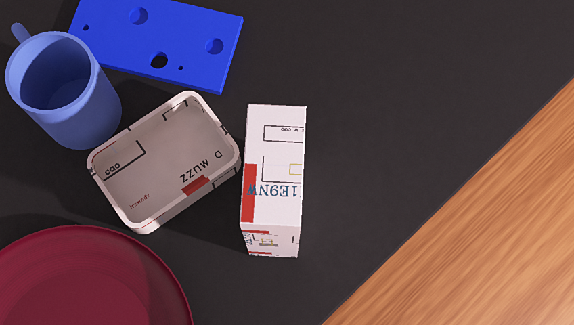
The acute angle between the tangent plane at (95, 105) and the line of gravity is 0 deg.
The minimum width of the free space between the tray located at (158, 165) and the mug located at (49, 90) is 0.5 in.
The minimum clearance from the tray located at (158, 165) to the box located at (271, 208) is 0.5 in.
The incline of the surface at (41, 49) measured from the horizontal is 90 deg.
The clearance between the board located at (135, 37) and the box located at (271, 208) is 2.6 in.
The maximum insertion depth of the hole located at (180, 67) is 0.3 in.
